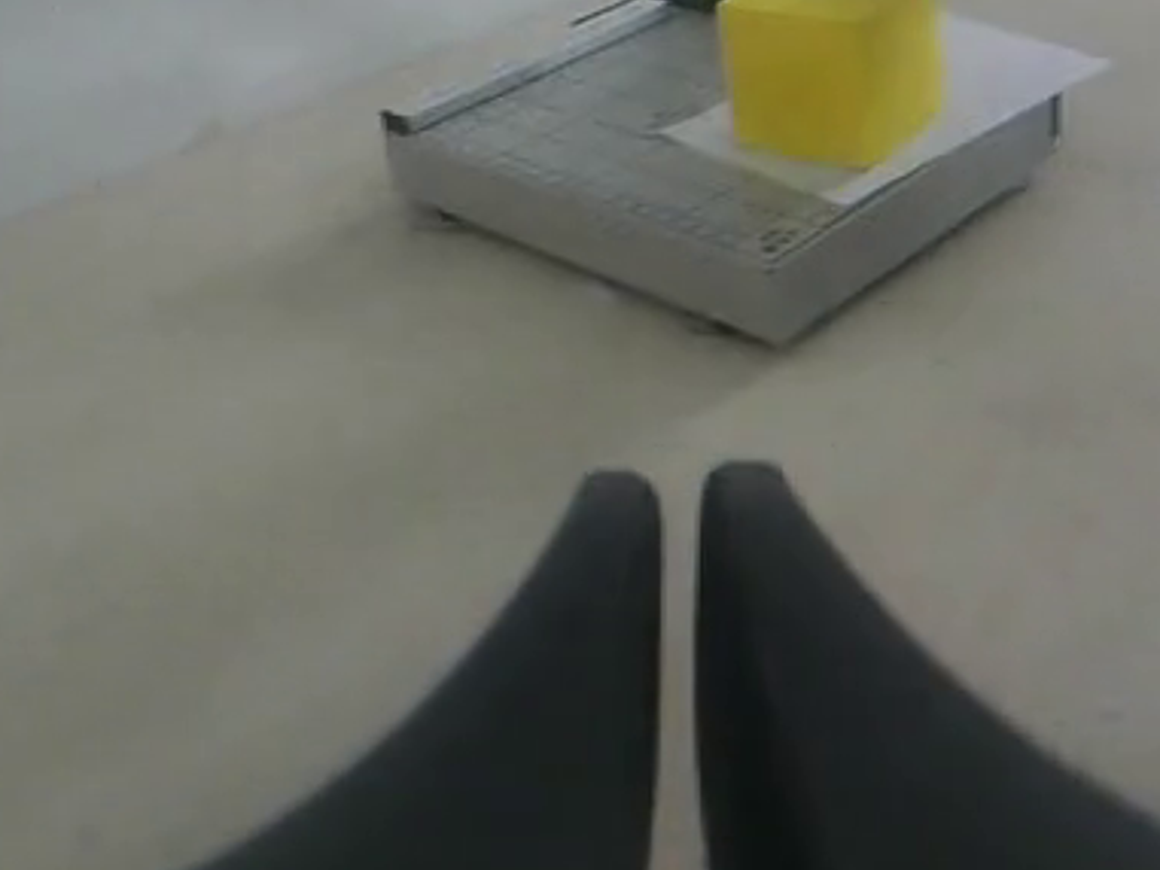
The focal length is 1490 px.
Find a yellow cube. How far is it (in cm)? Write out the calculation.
Location: (829, 44)
Edge pixels: (726, 62), (942, 62)
Size in pixels = 942 - 726 = 216 px
True size: about 8.4 cm
Depth = focal length * true size / size in pixels = 1490 * 8.4 / 216 = 57.9 cm
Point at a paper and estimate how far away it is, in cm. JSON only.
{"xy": [1006, 74], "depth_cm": 62.0}
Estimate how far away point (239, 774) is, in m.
0.377
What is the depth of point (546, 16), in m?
0.877
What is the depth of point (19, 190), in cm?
70.2
